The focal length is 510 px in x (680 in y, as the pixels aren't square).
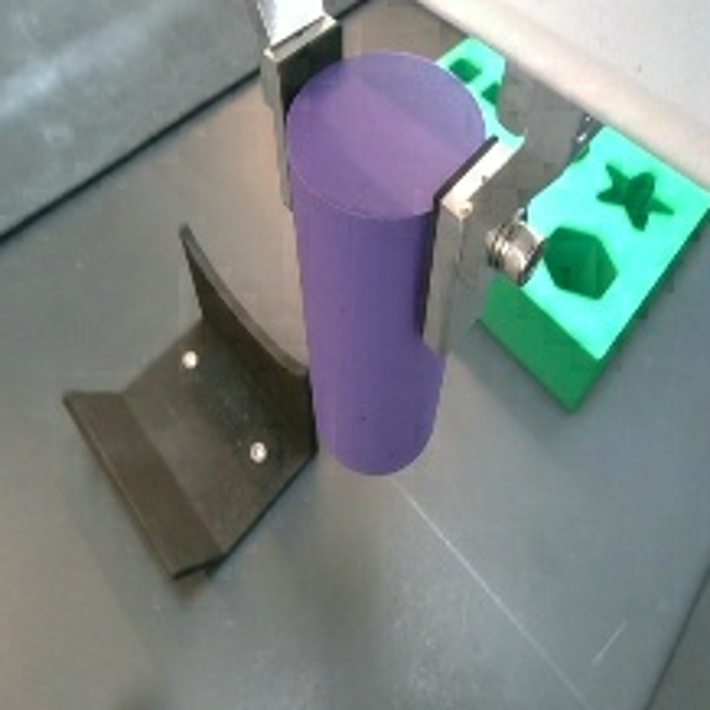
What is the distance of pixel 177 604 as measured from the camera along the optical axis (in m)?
0.29

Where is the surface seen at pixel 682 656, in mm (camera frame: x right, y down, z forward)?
(178, 123, 276)

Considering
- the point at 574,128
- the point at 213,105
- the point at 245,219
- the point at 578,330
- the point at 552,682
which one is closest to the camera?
the point at 574,128

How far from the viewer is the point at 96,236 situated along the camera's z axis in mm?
421

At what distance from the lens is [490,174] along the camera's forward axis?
105 millimetres

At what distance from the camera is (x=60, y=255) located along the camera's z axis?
41.1 centimetres

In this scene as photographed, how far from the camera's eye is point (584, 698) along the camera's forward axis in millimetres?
276

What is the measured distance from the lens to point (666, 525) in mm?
318

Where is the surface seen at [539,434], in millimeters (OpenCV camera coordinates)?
(125, 41, 345)

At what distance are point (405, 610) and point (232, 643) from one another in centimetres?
9.9

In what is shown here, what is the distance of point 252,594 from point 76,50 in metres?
0.38

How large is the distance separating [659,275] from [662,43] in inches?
12.88

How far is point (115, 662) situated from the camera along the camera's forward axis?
0.28 m

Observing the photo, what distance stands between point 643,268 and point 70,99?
0.47 m

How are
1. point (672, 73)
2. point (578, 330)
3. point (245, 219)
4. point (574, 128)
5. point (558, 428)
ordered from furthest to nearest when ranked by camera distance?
point (245, 219) → point (558, 428) → point (578, 330) → point (574, 128) → point (672, 73)

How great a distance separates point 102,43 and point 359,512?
387mm

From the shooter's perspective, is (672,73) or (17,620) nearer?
(672,73)

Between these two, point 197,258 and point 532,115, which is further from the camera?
point 197,258

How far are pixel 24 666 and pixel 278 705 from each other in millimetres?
142

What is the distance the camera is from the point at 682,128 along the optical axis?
0.06 m

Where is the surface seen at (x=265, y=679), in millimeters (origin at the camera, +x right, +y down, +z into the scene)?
(-49, 133, 278)

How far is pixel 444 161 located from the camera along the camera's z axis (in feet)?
0.40

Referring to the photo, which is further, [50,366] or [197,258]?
[50,366]
